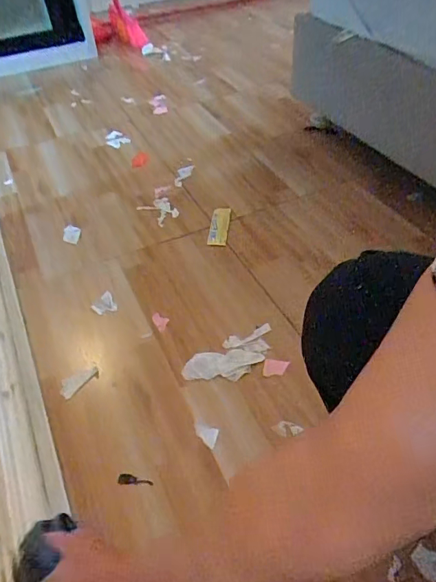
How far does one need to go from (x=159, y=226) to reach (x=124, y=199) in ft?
0.563

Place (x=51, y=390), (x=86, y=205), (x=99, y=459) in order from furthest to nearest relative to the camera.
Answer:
(x=86, y=205)
(x=51, y=390)
(x=99, y=459)

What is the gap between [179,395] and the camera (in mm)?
703

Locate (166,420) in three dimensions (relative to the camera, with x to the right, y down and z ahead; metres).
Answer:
(-0.075, 0.191, 0.677)

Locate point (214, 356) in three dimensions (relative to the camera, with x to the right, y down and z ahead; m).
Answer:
(-0.005, 0.108, 0.757)

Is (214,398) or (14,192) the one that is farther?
(14,192)

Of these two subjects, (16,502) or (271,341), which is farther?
(271,341)

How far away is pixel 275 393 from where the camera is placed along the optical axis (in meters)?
0.703

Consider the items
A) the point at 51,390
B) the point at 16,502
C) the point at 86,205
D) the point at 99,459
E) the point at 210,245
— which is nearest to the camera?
the point at 16,502

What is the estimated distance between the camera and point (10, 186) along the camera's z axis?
4.240 feet

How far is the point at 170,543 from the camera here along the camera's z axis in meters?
0.536

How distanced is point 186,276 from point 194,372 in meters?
0.282

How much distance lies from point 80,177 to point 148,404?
0.792 m

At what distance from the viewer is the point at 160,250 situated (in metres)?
1.002

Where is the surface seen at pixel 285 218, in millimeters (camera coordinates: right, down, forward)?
(148, -158, 1003)

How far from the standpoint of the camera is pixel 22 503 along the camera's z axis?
57.5cm

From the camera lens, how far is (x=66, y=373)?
0.745m

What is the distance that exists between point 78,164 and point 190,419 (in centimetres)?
97.7

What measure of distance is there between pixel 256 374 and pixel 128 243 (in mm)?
456

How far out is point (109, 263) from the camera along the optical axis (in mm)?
975

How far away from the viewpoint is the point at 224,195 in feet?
3.893

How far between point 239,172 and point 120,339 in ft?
2.359

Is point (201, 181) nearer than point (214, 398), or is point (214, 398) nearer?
point (214, 398)
